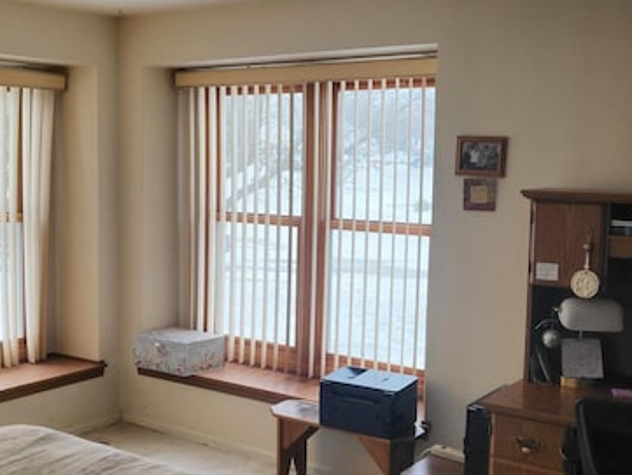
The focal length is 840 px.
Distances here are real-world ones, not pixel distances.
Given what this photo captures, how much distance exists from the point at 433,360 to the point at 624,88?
1.44 metres

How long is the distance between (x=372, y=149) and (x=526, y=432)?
178cm

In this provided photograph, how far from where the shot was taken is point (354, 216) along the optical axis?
174 inches

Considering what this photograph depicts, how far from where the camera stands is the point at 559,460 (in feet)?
9.84

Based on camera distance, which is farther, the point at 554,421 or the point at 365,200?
the point at 365,200

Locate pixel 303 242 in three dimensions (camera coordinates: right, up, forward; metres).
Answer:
(-0.07, -0.03, 4.61)

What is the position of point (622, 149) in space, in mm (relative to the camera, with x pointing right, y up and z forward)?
(1216, 348, 3452)

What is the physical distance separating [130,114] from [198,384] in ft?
5.26

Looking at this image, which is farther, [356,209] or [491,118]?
[356,209]

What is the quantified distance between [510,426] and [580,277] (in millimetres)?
615

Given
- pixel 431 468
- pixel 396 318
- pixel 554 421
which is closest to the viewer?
pixel 554 421

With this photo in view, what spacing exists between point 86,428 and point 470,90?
9.50 ft

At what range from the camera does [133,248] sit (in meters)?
4.95

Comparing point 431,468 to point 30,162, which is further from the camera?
point 30,162

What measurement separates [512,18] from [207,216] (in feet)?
7.02

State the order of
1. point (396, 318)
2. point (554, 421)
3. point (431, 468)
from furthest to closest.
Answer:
point (396, 318), point (431, 468), point (554, 421)

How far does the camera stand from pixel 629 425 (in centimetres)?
248

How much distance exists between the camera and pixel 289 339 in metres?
4.71

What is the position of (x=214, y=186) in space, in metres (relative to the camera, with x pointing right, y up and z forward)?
(-0.60, 0.30, 4.92)

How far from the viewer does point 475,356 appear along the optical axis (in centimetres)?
386

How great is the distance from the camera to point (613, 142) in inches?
137

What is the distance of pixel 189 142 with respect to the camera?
16.4 ft

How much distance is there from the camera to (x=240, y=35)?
14.6ft
